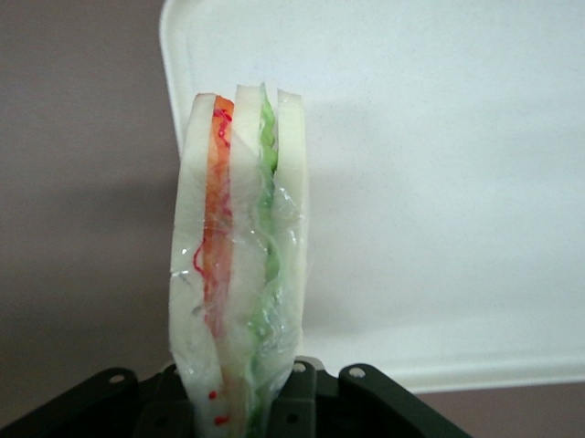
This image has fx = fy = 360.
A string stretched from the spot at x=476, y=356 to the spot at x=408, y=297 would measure 7.0 cm.
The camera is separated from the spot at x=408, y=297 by 24.1 cm.
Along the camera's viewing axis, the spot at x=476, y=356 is 25.1 cm out.
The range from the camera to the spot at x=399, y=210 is 22.6 cm.
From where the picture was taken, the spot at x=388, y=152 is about 21.7 cm away.
